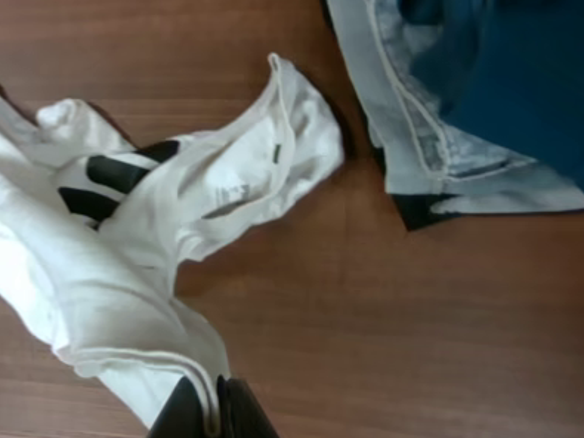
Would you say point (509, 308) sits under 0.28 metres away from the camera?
no

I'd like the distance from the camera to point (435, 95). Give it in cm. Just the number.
28.9

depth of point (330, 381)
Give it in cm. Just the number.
37.0

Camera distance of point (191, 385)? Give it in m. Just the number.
0.083

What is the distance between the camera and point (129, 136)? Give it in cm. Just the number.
37.0

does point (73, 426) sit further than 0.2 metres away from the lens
yes

